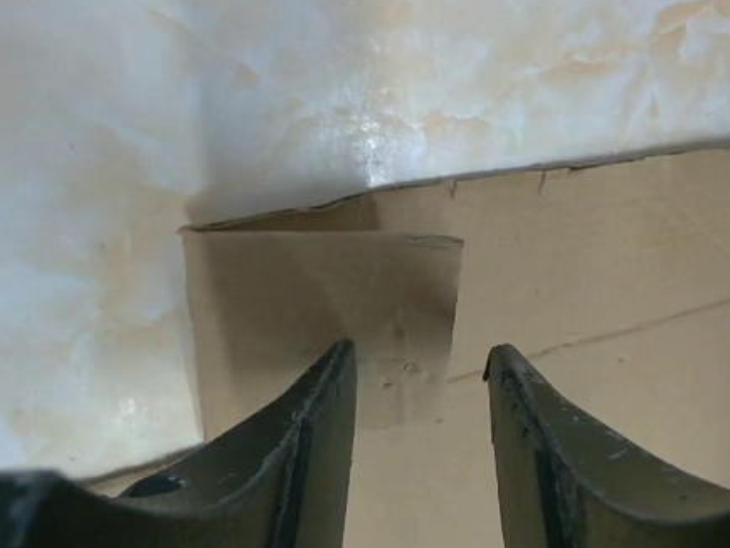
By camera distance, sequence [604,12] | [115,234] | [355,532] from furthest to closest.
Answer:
[355,532] > [604,12] > [115,234]

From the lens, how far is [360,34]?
0.460 feet

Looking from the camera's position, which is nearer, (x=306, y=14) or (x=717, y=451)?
(x=306, y=14)

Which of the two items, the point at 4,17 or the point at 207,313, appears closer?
the point at 4,17

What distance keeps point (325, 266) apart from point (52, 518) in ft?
0.375

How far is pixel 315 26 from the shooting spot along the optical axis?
0.446 ft

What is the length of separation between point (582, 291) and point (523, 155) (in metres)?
0.052

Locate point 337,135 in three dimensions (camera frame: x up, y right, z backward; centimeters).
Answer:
(3.1, -0.6, -14.7)

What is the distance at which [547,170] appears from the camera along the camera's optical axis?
0.173 m

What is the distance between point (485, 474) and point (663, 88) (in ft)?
0.427

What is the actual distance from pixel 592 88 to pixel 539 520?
12.4 centimetres

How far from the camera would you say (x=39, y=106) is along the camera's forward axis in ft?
0.405

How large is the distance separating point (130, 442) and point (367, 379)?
5.7cm

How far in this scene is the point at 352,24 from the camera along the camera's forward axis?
13.9cm

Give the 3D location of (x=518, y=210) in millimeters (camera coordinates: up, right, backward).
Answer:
(17, 42, -174)

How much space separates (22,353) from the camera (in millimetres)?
139

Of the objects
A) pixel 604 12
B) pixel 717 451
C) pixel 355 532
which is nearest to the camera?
pixel 604 12

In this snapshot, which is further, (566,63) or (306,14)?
(566,63)

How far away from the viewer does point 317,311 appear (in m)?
0.155

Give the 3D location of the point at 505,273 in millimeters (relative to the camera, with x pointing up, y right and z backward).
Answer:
(0, 39, -181)

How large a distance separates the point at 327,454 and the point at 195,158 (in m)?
0.067

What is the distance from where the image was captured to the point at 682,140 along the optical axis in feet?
0.617

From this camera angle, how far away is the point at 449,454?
200 millimetres
